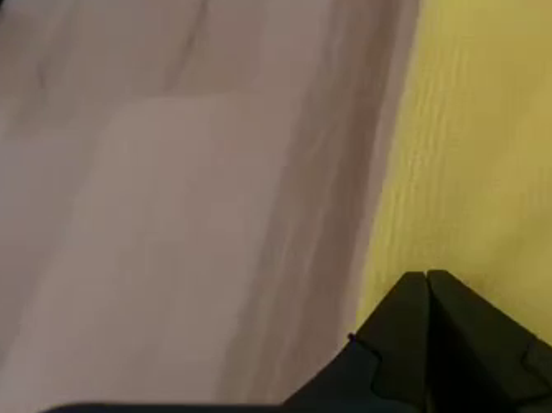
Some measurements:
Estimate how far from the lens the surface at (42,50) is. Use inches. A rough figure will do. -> About 9 in.
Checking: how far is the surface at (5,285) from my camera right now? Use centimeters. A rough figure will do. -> 17 cm or so.
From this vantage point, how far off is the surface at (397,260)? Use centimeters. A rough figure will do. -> About 11 cm.
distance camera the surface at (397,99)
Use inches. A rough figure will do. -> 5 in.
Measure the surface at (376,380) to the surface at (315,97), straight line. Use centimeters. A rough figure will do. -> Around 10 cm.
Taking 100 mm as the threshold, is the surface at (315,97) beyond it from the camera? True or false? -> true
